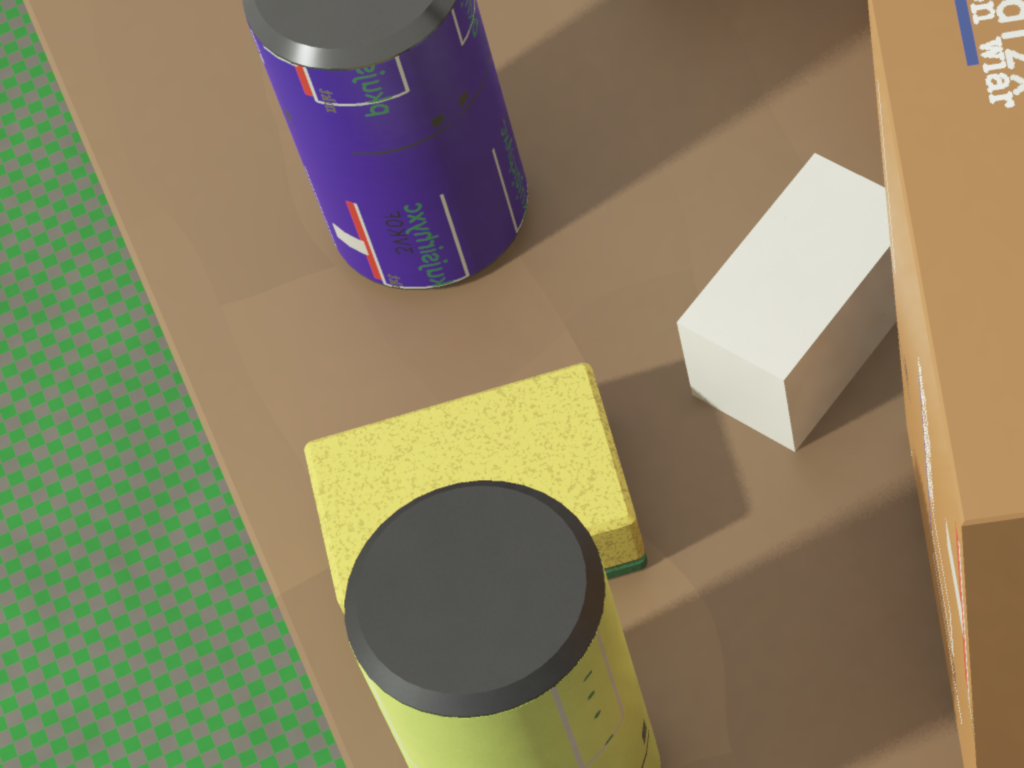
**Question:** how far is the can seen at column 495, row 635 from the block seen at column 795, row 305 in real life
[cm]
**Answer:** Roughly 18.0 centimetres

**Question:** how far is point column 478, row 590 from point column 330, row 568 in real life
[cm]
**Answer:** Roughly 12.7 centimetres

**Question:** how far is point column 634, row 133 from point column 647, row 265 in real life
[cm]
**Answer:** Roughly 5.3 centimetres

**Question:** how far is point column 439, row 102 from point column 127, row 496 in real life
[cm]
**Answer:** Roughly 114.1 centimetres

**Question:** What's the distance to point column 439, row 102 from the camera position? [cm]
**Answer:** Roughly 79.7 centimetres

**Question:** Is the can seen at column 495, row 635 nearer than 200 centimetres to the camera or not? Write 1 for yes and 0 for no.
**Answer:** 1

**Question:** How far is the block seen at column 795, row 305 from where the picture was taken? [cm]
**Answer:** Roughly 79.7 centimetres

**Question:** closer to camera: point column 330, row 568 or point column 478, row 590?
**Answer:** Point column 478, row 590

